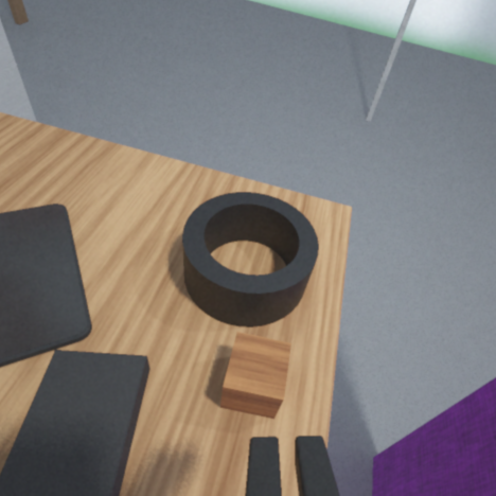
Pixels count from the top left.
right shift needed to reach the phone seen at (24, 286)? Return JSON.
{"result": false}

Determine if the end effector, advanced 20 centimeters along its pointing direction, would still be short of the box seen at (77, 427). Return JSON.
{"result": false}

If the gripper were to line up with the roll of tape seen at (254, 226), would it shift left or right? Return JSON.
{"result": "left"}

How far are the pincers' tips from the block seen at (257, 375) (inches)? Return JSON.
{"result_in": 4.4}

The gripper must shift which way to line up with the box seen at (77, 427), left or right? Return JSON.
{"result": "left"}

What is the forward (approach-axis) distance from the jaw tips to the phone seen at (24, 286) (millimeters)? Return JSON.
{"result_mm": 161}

